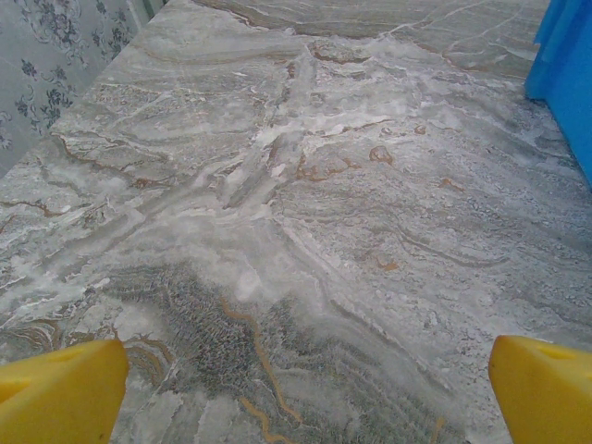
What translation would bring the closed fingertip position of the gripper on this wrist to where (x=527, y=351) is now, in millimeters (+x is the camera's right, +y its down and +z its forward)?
(48, -7, -15)

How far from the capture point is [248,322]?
0.16m

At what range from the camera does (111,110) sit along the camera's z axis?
267 mm

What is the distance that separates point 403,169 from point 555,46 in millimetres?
112

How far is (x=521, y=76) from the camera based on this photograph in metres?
0.25

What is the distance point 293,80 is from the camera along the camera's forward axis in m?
0.27

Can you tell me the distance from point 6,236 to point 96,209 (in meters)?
0.05

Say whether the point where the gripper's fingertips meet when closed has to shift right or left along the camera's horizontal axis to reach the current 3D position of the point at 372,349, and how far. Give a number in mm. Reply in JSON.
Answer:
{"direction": "right", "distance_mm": 28}

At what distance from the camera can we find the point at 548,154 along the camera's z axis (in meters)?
0.20

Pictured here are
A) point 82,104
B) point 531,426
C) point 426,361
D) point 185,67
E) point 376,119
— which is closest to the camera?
point 531,426

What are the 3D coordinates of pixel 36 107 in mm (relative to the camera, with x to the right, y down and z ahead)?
(-226, -98, 307)

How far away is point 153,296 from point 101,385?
9.0 centimetres

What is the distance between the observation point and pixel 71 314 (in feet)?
0.55

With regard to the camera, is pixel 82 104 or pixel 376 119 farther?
pixel 82 104

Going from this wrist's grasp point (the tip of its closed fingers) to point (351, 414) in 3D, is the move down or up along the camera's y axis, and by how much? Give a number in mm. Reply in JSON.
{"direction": "down", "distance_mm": 36}

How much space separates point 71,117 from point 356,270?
0.788 ft

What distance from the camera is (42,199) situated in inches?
8.51

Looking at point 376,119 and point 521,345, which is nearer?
point 521,345

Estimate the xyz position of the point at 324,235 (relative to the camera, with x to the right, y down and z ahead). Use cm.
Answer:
(1.2, 0.6, 18.4)

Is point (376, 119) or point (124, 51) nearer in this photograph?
point (376, 119)

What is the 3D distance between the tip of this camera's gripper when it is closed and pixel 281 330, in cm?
6.4

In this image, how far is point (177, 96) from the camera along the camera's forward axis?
27.0 cm

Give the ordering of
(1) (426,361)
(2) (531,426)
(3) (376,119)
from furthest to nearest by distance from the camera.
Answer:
(3) (376,119)
(1) (426,361)
(2) (531,426)

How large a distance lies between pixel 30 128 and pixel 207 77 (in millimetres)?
161

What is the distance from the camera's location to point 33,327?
0.543 ft

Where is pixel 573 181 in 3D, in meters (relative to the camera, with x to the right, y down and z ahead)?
(0.145, -0.022, 0.191)

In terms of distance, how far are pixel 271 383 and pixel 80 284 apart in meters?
0.11
